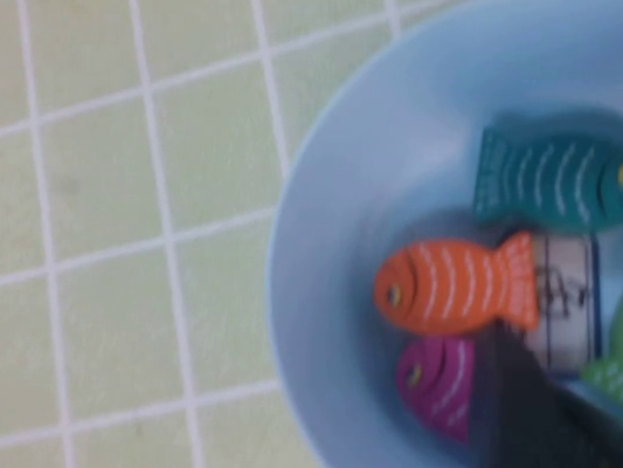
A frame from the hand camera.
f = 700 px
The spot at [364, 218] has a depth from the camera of 19.4 centimetres.
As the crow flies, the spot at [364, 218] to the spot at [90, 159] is 10.4 centimetres.
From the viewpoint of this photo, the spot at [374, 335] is 19.4 centimetres away.
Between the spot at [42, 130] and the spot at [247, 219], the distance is 8.4 centimetres.
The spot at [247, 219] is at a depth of 22.4 centimetres.
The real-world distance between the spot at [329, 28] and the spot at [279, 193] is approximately 5.6 centimetres.
